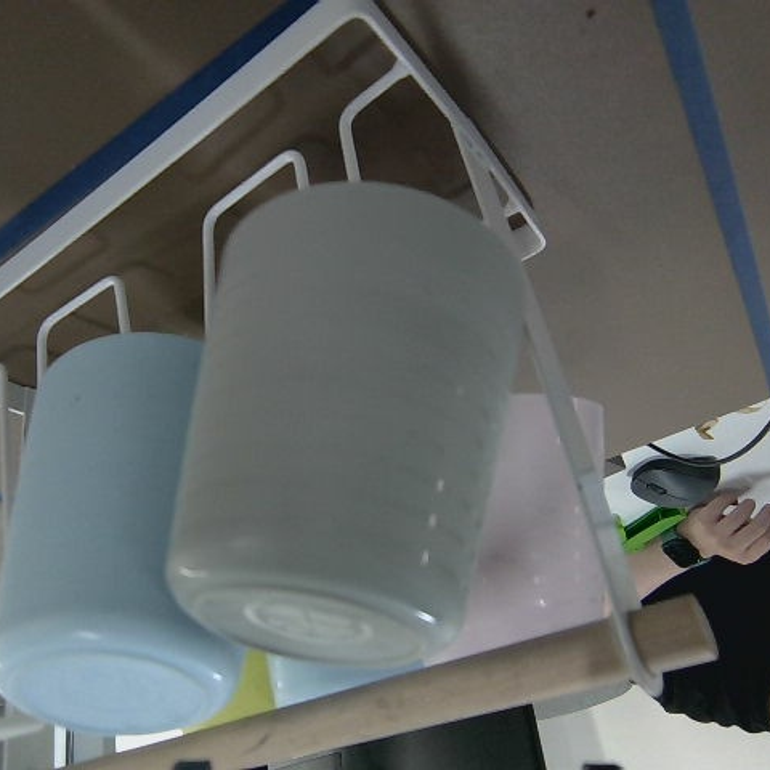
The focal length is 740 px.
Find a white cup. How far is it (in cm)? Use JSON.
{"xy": [358, 368], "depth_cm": 14.4}
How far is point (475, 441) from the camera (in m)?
0.153
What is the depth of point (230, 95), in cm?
22.1
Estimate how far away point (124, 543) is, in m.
0.165
